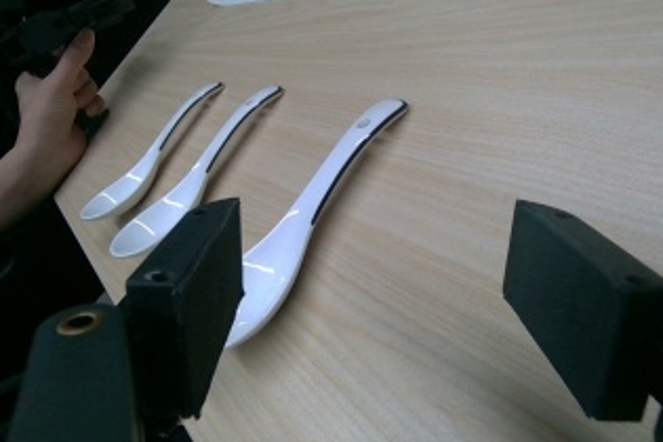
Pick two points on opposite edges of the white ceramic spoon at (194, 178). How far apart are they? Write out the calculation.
Actual size ≈ 13.1 cm
Endpoints: (121, 255), (281, 89)
Size in pixels = sqrt((281 - 121)^2 + (255 - 89)^2) = 231 px
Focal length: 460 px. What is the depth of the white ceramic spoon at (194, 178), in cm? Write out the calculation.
Depth = focal length * actual size / size in pixels = 460 * 13.1 / 231 = 26.1 cm
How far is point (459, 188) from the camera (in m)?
0.16
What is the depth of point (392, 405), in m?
0.13
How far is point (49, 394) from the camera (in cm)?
5.3
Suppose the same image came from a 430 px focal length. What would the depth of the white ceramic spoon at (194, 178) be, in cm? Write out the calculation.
Depth = focal length * actual size / size in pixels = 430 * 13.1 / 231 = 24.4 cm
